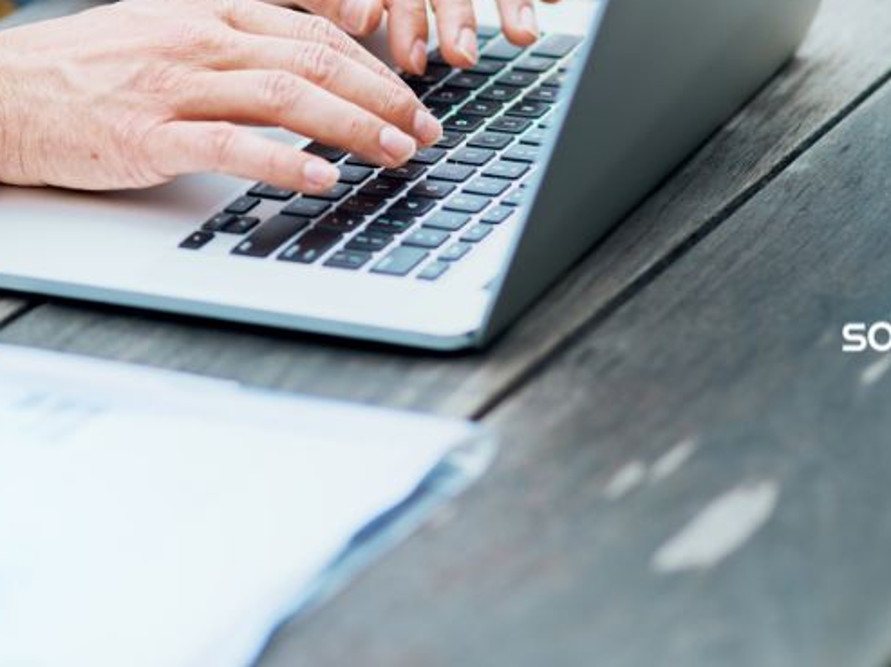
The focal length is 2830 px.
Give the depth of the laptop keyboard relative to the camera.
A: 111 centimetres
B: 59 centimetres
A
